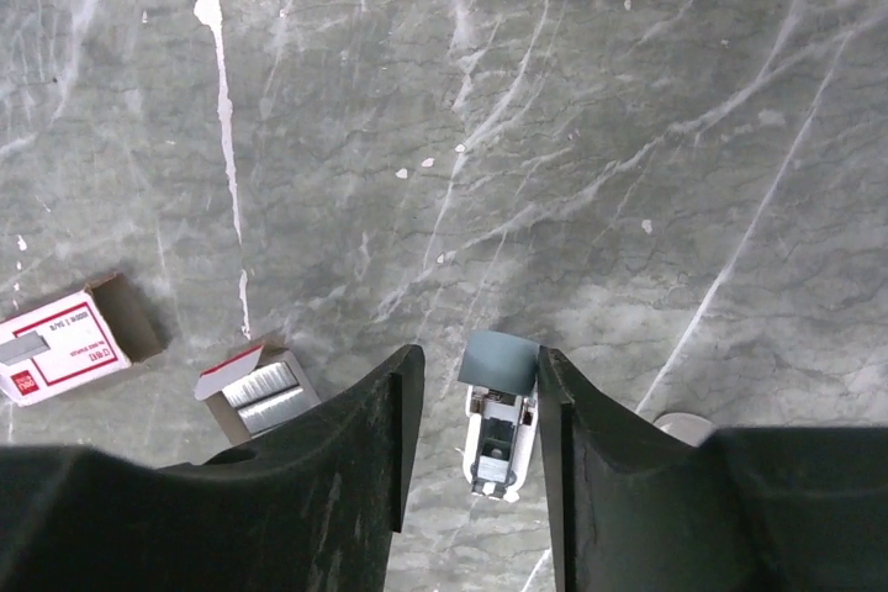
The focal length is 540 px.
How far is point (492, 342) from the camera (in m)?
0.152
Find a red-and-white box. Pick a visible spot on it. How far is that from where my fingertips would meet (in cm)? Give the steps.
Where the fingertips would meet: at (479, 360), depth ≈ 14.9 cm
Red-and-white box: at (85, 336), depth ≈ 22.0 cm
Ahead = object depth - fingertip depth = 22.0 - 14.9 = 7.1 cm
Right of the fingertips ≈ -16.6 cm
Down from the fingertips ≈ -0.1 cm
Straight-line distance = √(ahead² + right² + down²) = √(7.1² + (-16.6)² + (-0.1)²) = 18.1 cm
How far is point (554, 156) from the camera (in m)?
0.195
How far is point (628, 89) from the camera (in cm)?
18.5
